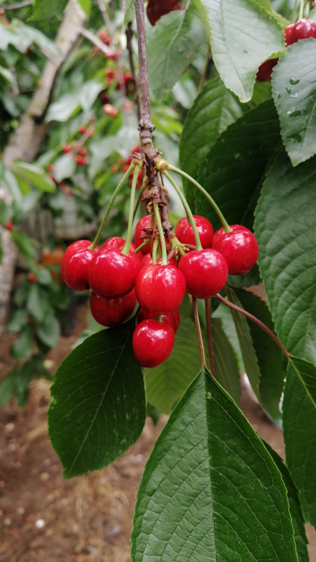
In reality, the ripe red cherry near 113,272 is 2.2 cm wide.
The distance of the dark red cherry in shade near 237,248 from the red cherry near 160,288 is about 4.3 cm.
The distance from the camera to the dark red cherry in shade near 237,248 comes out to 22.9 cm.
